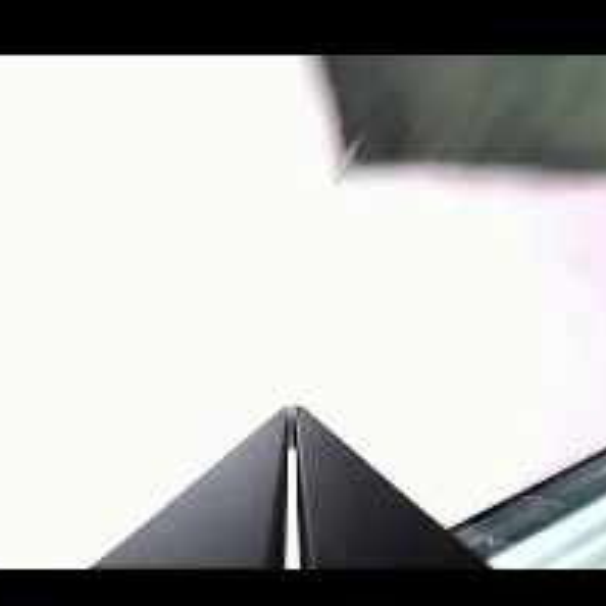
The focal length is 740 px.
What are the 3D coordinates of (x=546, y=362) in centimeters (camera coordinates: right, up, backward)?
(15.7, -3.9, -48.1)

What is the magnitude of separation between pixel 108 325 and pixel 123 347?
0.013 meters

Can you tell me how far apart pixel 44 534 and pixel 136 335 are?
10.5 centimetres

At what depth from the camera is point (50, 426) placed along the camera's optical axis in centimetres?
35.2

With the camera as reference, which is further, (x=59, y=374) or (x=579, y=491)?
(x=579, y=491)

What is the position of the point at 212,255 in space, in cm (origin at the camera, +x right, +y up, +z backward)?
(-4.7, 2.5, -38.1)

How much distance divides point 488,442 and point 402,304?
106 mm

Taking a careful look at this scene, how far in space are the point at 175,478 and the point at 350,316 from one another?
13.2cm

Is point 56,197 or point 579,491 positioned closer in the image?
point 56,197

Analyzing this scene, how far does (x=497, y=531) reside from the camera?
0.470 metres

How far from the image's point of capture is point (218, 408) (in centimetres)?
38.5

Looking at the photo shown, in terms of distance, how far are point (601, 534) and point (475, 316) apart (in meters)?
0.181

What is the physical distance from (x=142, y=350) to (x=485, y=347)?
21.4 cm

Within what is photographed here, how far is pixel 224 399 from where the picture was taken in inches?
15.23

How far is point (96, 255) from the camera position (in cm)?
36.1

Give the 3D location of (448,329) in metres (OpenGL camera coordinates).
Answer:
(0.088, -0.016, -0.449)

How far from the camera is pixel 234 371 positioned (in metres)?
0.389

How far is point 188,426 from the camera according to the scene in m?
0.378

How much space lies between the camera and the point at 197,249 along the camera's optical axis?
0.378 metres

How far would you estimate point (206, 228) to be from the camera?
0.378 meters
